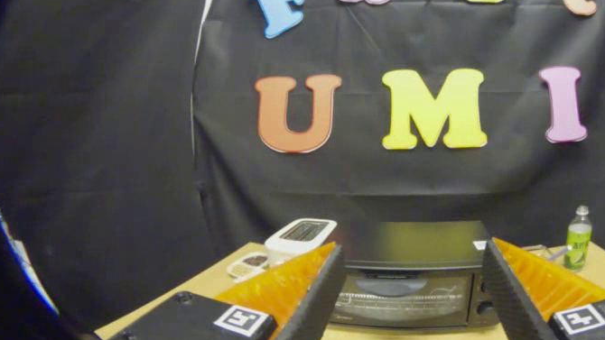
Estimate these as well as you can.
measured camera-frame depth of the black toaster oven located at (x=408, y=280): 40.8 centimeters
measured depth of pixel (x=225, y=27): 106.6 centimeters
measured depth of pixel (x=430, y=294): 39.8 centimeters
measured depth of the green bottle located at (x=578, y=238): 41.8 centimeters
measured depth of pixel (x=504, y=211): 77.2 centimeters
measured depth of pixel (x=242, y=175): 105.9 centimeters
